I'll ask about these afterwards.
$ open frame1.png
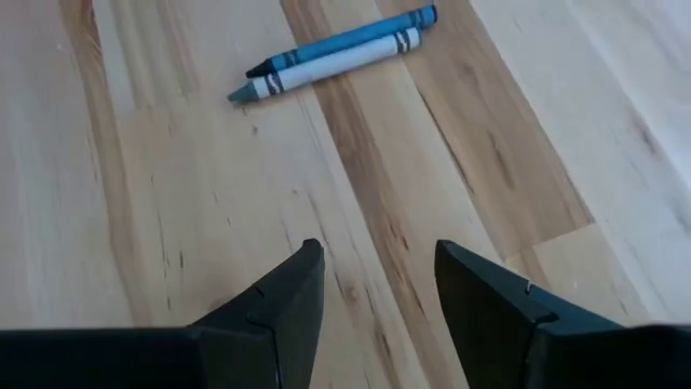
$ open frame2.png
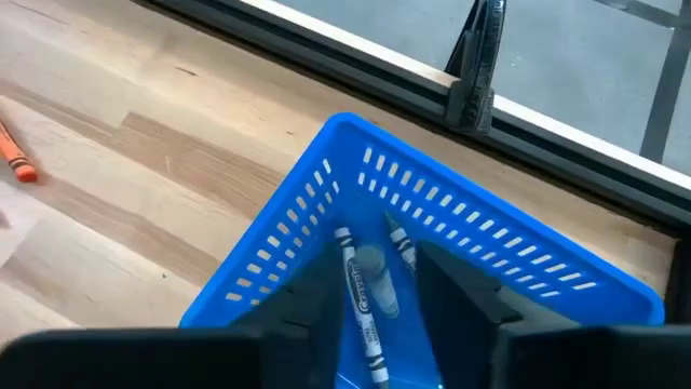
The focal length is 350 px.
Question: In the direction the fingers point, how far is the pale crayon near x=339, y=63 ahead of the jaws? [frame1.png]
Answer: 7.1 cm

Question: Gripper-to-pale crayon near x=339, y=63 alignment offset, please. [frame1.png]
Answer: left: 1.7 cm / up: 5.5 cm

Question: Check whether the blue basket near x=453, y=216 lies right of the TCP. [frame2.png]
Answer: yes

